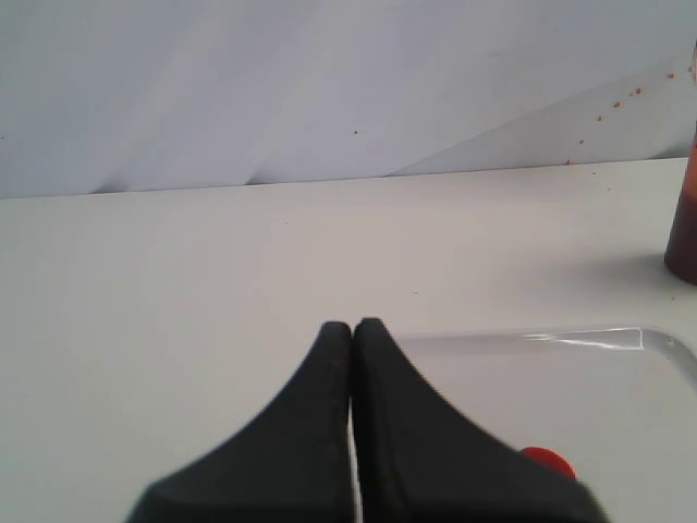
What's farther from the viewpoint: the point at <588, 37> or the point at <277, 415>?

The point at <588, 37>

the camera and the point at <392, 381> less than 6 cm apart?

No

quick q: the point at <223, 140> under 160 cm from the cam?

Yes

